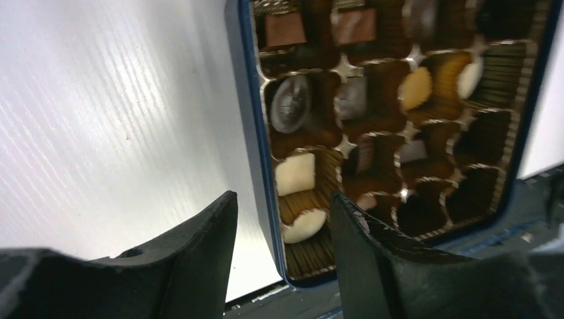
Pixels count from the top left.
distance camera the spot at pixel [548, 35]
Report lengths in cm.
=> Roughly 16.9 cm from the viewpoint.
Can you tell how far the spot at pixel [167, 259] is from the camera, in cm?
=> It's about 6.5 cm away.
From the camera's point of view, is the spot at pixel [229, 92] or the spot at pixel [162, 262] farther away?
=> The spot at pixel [229, 92], it's more distant.
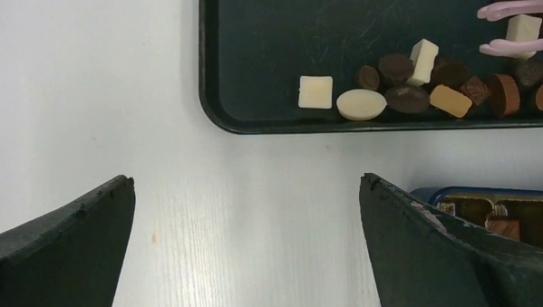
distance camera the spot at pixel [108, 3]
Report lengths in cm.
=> Roughly 35.1 cm from the viewpoint.
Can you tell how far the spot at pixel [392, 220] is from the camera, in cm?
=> It's about 11.6 cm away.
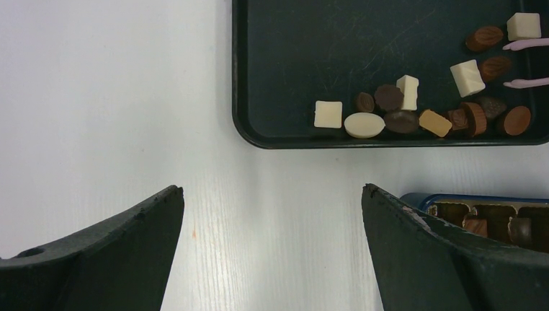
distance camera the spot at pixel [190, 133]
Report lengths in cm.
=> Roughly 33.2 cm from the viewpoint.
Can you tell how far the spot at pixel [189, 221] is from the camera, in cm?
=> It's about 32.2 cm away.
